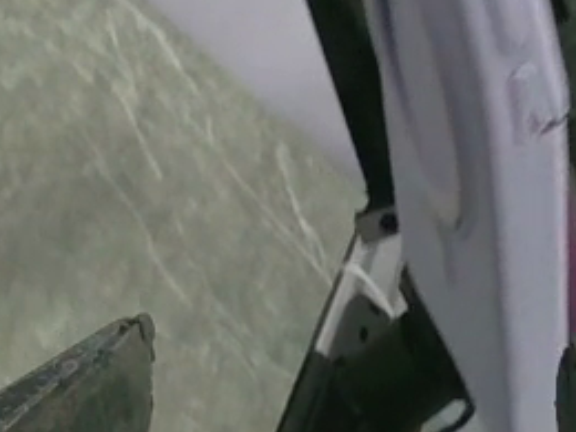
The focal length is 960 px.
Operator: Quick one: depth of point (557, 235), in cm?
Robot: 14.6 centimeters
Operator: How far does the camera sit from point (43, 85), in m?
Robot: 0.610 meters
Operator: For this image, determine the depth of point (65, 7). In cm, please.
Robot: 68.7 centimeters
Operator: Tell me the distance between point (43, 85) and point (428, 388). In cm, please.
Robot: 29.9 centimeters
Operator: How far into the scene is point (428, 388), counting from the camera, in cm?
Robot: 54.6 centimeters
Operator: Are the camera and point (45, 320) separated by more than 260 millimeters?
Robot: yes
